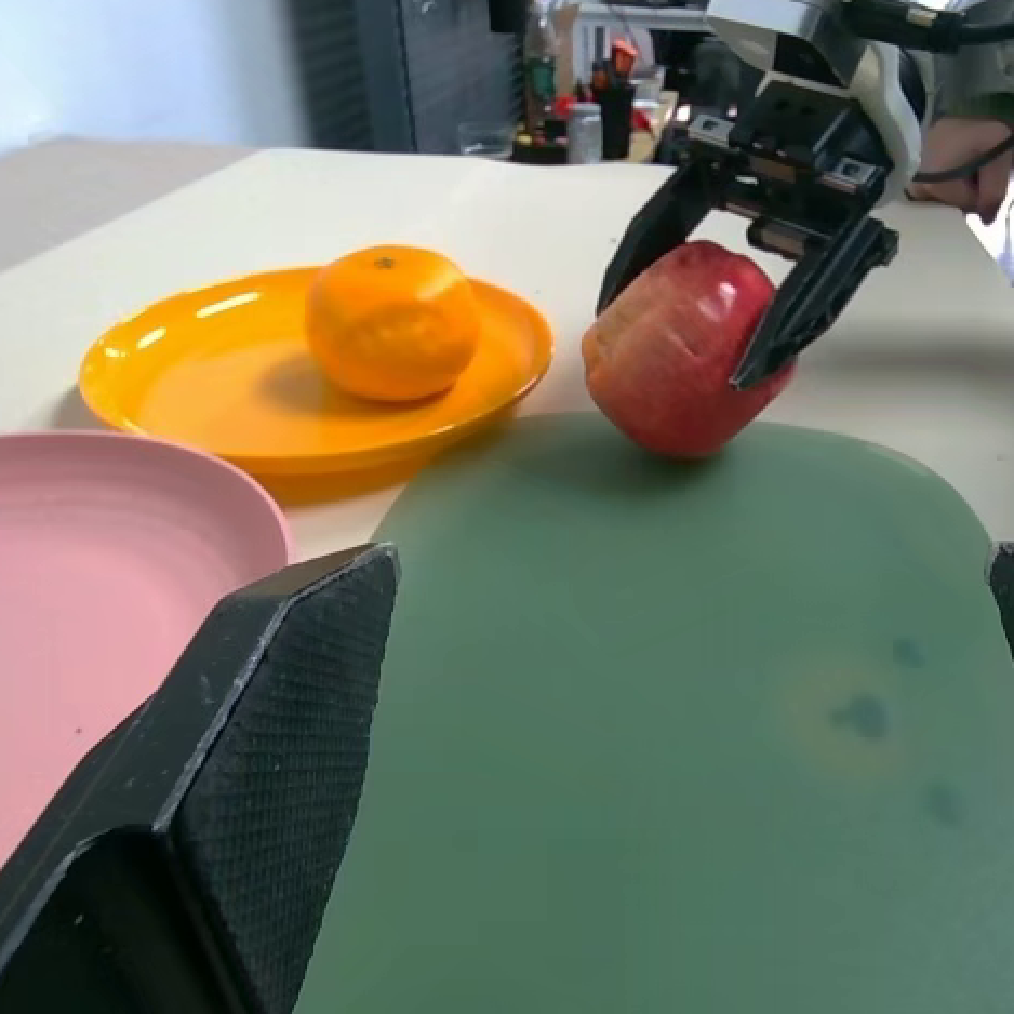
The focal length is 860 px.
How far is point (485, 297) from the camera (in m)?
0.432
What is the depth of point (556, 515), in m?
0.307
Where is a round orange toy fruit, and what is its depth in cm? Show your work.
Position in the image: (392, 310)
Edge pixels: (308, 324), (478, 324)
Apparent size = 478 - 308 = 170 px
Physical size: about 7.0 cm
Distance = focal length * physical size / apparent size = 860 * 7.0 / 170 = 35.4 cm
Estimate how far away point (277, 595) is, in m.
0.075
